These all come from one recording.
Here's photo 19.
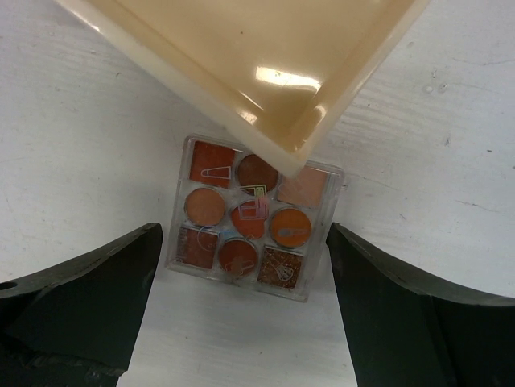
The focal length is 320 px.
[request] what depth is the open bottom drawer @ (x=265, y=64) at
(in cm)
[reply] 13.4 cm.
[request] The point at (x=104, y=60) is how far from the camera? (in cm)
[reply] 14.0 cm.
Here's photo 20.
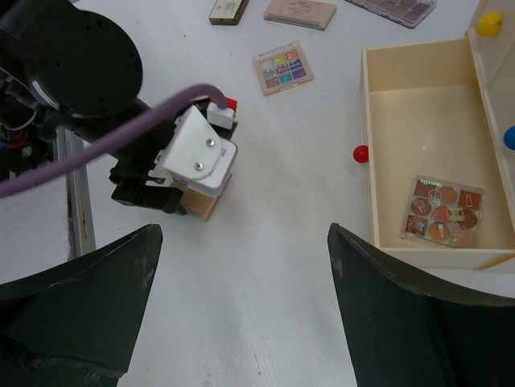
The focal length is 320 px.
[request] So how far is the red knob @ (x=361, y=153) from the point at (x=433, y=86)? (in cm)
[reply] 14.8 cm.
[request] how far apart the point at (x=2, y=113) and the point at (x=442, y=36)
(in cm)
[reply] 64.4 cm.
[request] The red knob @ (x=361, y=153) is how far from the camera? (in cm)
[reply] 32.8 cm.
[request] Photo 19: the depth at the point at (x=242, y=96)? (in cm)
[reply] 13.7 cm.
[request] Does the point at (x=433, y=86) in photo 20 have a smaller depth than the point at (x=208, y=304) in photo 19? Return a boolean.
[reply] False
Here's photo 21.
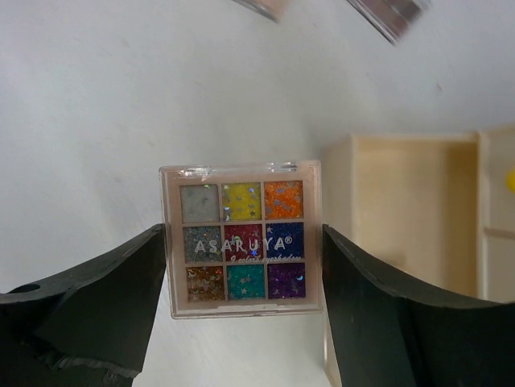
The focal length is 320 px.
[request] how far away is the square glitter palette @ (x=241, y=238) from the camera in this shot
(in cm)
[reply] 13.9 cm.
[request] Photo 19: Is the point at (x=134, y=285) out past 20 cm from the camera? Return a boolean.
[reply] False
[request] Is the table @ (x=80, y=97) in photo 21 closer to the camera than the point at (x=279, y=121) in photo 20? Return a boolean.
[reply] True
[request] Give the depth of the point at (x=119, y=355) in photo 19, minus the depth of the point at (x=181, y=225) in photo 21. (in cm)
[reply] -3.1 cm.
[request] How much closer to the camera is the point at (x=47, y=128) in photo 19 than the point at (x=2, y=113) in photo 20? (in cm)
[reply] 32.7 cm.
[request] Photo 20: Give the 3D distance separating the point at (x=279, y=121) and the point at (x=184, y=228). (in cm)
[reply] 18.4 cm.
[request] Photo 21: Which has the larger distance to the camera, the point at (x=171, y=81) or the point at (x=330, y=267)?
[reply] The point at (x=171, y=81).
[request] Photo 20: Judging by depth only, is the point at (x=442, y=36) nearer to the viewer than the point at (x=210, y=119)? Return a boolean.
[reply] False
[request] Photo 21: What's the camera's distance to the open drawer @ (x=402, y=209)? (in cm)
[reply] 31.3 cm.
